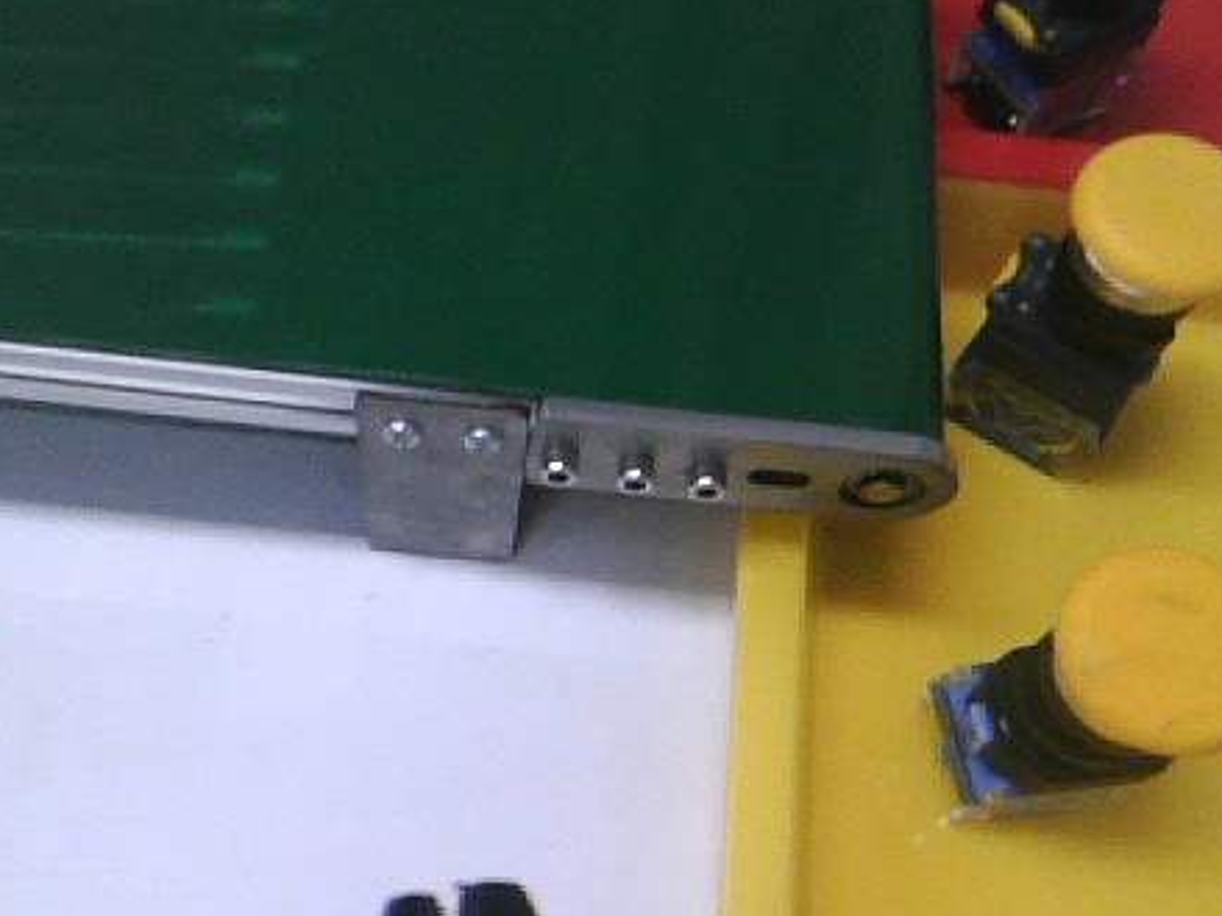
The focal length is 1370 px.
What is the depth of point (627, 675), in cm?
31.2
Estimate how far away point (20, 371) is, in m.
0.264
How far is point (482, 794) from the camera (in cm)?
30.1
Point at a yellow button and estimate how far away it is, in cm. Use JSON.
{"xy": [1167, 652], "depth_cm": 23.8}
